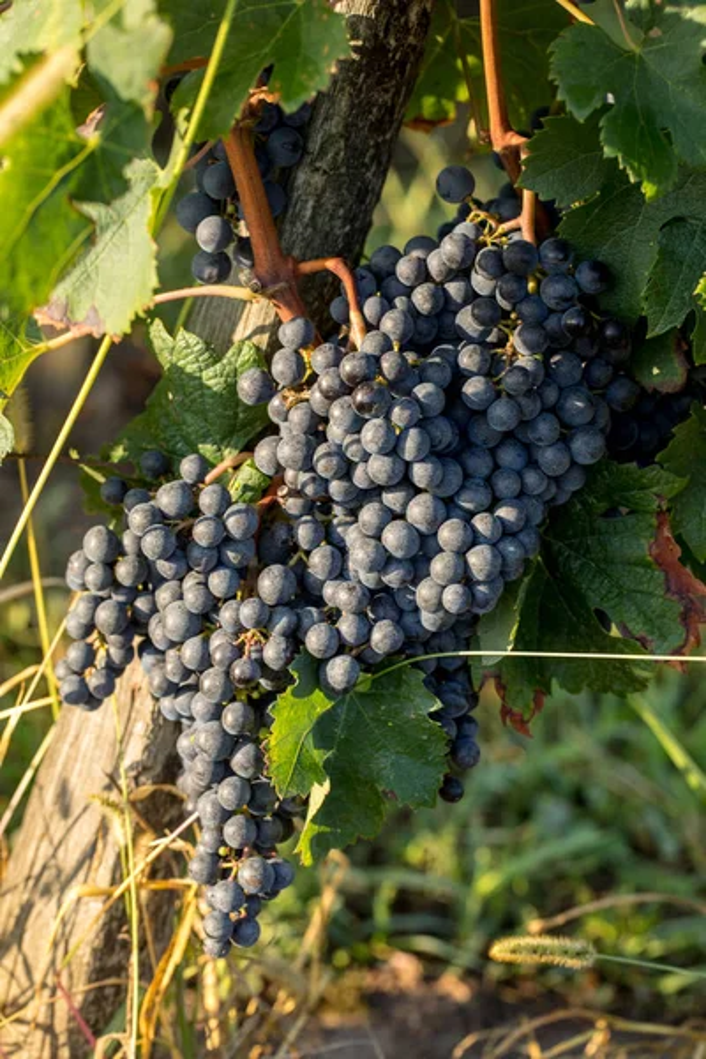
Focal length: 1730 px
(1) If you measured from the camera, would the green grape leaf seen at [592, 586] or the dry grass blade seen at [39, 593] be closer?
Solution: the green grape leaf
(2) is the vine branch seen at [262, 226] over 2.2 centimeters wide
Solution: no
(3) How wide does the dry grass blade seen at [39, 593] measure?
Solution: roughly 0.4 centimeters
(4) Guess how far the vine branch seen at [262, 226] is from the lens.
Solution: roughly 60.2 centimeters
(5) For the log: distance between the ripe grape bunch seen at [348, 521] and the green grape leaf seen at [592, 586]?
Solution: roughly 9.7 centimeters
